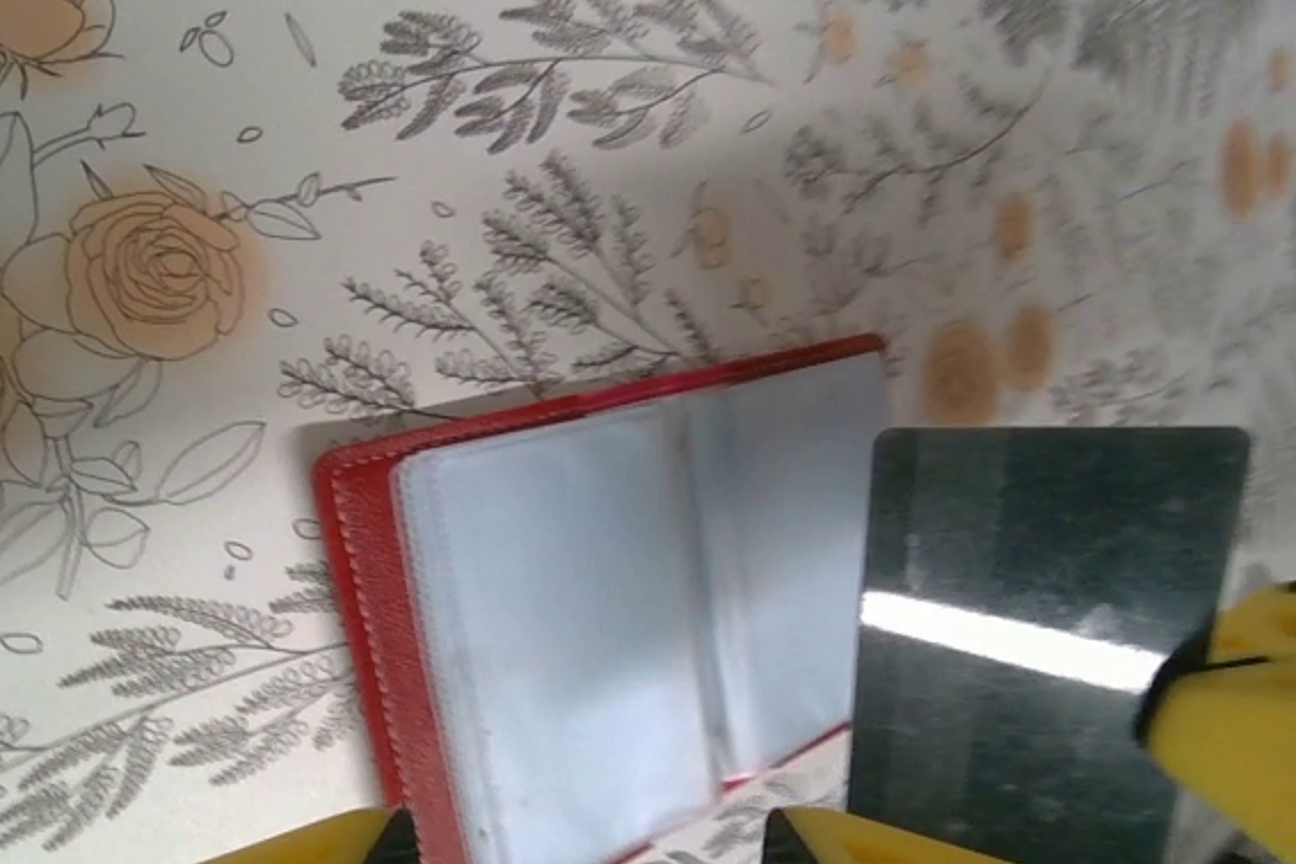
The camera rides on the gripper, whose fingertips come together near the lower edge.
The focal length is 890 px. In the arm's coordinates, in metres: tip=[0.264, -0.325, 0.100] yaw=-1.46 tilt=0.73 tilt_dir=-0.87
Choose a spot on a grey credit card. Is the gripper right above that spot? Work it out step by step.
Grey credit card: pixel (1041, 561)
Spot straight below the gripper: (314, 687)
Error right in the image ≈ 0.082 m
Error up in the image ≈ 0.024 m
Image right, in the arm's axes = (cos(yaw), sin(yaw)) = (cos(-1.46), sin(-1.46)) = (0.111, -0.994)
Image up, in the arm's axes = (-sin(yaw), cos(yaw)) = (0.994, 0.111)
Move = error right * image right + error up * image up = 0.082 * (0.111, -0.994) + 0.024 * (0.994, 0.111) = (0.033, -0.079) m
New position = tip + move = (0.264, -0.325) + (0.033, -0.079) = (0.297, -0.404) m
Length of the move = sqrt(0.033^2 + (-0.079)^2) = 0.086 m
Lined up (within 0.02 m)? 0.086 >= 0.02, so no
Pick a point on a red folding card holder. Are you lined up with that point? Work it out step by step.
Red folding card holder: pixel (686, 526)
Spot straight below the gripper: (314, 687)
Error right in the image ≈ 0.081 m
Error up in the image ≈ 0.025 m
Image right, in the arm's axes = (cos(yaw), sin(yaw)) = (cos(-1.46), sin(-1.46)) = (0.111, -0.994)
Image up, in the arm's axes = (-sin(yaw), cos(yaw)) = (0.994, 0.111)
Move = error right * image right + error up * image up = 0.081 * (0.111, -0.994) + 0.025 * (0.994, 0.111) = (0.034, -0.078) m
New position = tip + move = (0.264, -0.325) + (0.034, -0.078) = (0.298, -0.403) m
Length of the move = sqrt(0.034^2 + (-0.078)^2) = 0.085 m
Lined up (within 0.02 m)? 0.085 >= 0.02, so no
